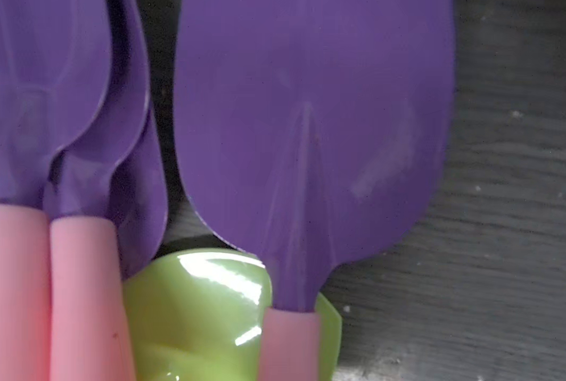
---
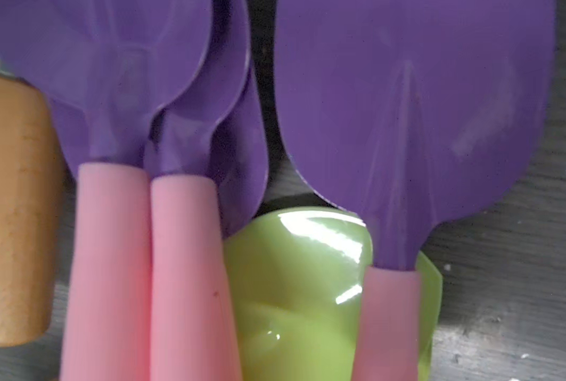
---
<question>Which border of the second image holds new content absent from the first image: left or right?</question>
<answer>Left</answer>
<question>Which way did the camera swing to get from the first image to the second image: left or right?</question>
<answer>Left</answer>
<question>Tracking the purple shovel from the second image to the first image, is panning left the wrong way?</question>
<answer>No</answer>
